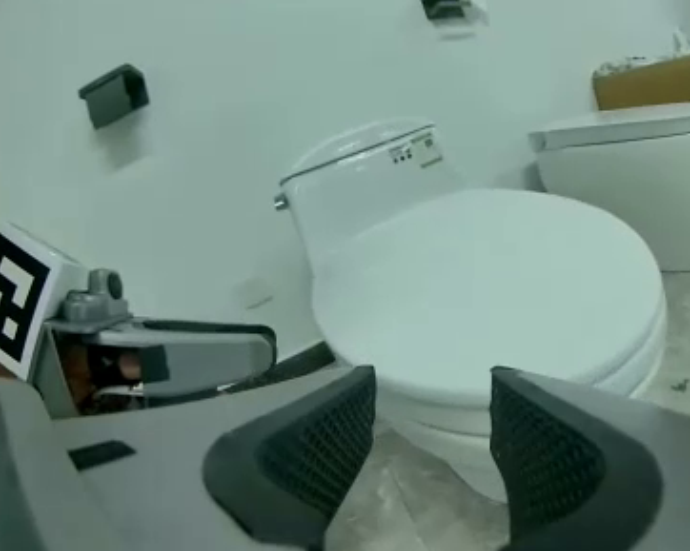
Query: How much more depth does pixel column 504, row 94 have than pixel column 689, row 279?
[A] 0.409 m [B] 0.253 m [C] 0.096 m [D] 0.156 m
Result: A
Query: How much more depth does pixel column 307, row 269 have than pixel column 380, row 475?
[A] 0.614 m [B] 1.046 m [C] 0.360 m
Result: C
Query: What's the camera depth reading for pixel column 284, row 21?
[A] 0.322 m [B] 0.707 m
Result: B
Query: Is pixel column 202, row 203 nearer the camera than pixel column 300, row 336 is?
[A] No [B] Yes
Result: B
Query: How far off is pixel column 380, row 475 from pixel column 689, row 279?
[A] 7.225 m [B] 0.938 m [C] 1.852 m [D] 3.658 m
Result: B
